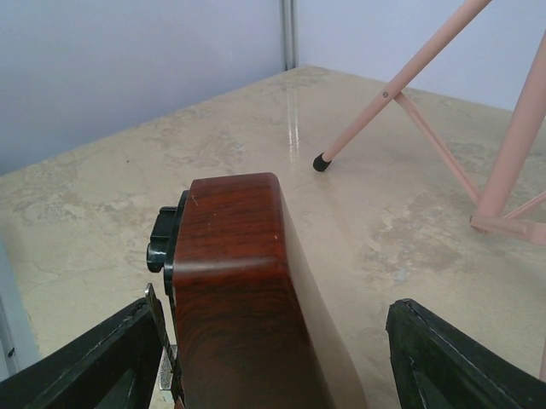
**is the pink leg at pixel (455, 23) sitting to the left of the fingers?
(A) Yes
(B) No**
B

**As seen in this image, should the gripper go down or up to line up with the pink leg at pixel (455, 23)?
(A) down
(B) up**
B

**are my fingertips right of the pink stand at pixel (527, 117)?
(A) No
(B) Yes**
A

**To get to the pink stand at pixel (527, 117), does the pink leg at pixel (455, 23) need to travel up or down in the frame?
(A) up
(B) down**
B

